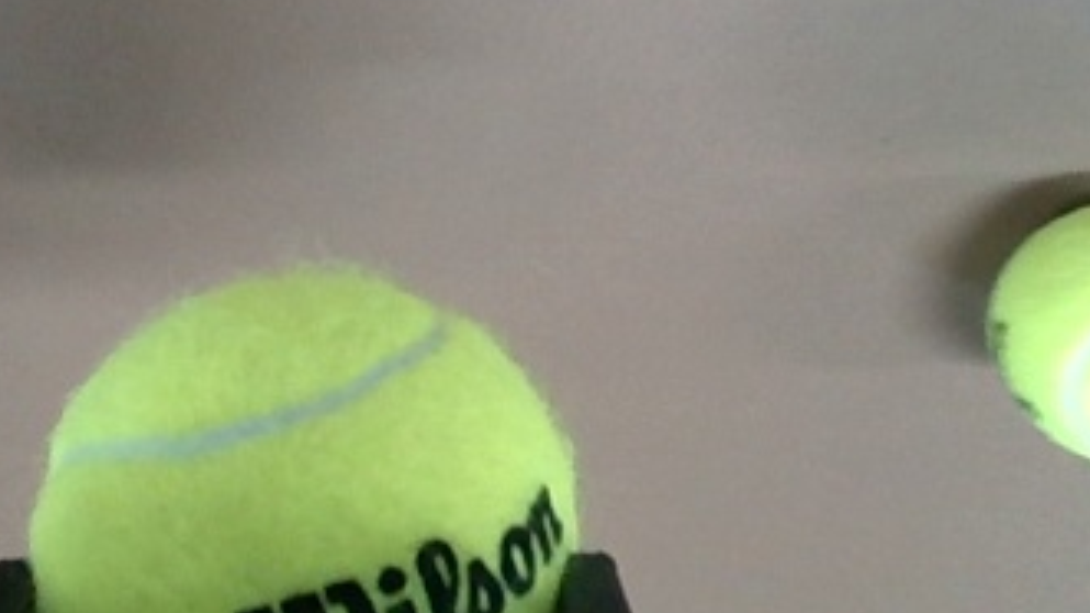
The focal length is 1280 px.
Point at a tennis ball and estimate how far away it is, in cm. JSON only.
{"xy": [301, 532], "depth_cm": 12.2}
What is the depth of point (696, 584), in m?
0.426
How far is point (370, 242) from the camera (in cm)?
35.2
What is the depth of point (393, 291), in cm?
15.0
